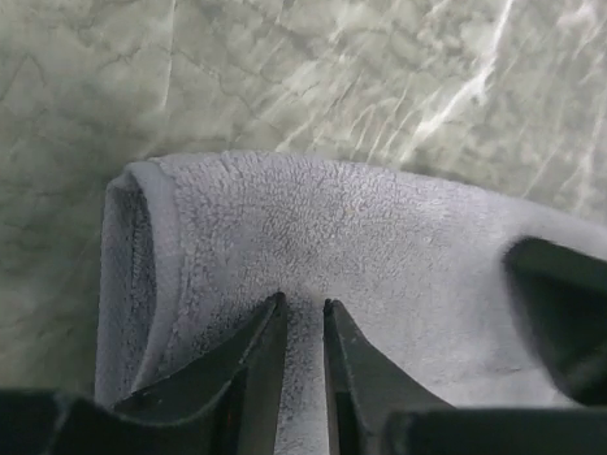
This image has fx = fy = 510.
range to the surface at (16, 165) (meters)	0.105
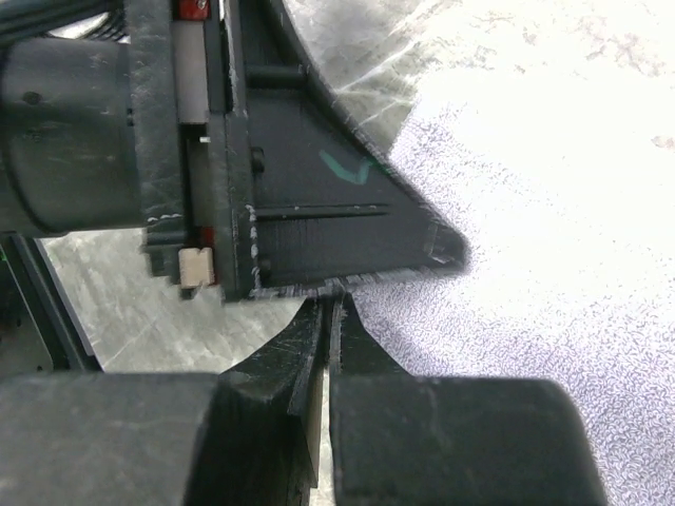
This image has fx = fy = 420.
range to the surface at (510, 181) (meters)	0.165
